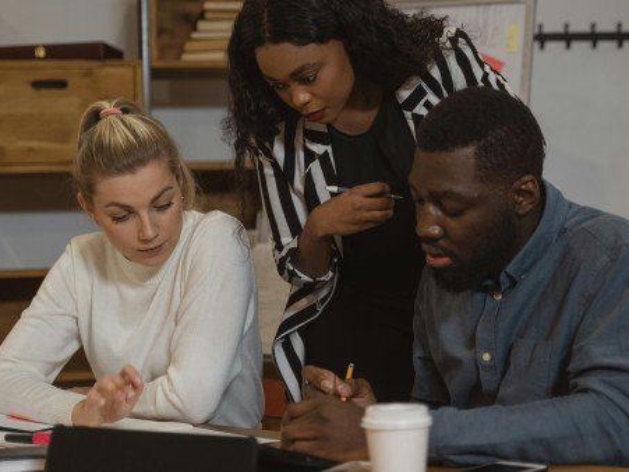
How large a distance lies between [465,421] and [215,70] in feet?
9.20

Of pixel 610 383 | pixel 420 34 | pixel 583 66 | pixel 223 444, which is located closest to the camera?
pixel 223 444

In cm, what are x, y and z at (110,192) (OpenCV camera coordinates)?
(-36, -8, 204)

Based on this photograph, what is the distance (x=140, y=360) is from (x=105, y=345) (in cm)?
9

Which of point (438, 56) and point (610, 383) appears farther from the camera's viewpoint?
point (438, 56)

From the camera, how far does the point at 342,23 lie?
77.4 inches

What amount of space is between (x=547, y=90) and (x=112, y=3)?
1586mm

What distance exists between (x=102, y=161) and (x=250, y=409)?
52 cm

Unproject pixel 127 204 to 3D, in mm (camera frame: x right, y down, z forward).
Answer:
(-330, -55, 2023)

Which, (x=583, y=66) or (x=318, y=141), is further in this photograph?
(x=583, y=66)

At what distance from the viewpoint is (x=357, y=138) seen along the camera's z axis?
2075mm

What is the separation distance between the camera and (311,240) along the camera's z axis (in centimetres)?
204

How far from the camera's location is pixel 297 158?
7.01 feet

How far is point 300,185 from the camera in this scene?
2.14m

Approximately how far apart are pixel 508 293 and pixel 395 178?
1.94ft

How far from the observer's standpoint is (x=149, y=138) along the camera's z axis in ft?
6.87

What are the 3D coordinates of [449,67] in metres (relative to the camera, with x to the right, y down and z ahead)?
(0.24, -0.30, 2.03)

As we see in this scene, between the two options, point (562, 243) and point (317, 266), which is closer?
point (562, 243)

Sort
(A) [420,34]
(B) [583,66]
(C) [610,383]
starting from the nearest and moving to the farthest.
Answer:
(C) [610,383] < (A) [420,34] < (B) [583,66]

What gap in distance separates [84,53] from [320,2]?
1.99 m

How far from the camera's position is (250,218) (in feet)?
12.8

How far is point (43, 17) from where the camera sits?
414 cm

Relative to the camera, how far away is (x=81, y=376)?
3.81 m
